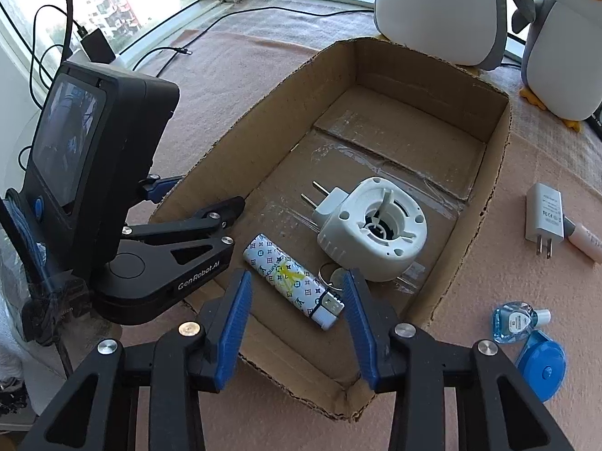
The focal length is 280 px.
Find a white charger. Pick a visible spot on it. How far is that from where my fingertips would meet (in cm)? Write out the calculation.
Where the fingertips would meet: at (298, 282), depth ~ 12.9 cm
White charger: at (362, 229), depth ~ 15.1 cm
Ahead = object depth - fingertip depth = 15.1 - 12.9 = 2.2 cm
Right of the fingertips ~ 3.5 cm
Down from the fingertips ~ -2.3 cm
Total distance = sqrt(ahead**2 + right**2 + down**2) = sqrt(2.2**2 + 3.5**2 + (-2.3)**2) = 4.7 cm
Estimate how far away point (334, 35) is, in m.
0.35
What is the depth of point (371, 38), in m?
0.23
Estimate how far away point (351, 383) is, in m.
0.15
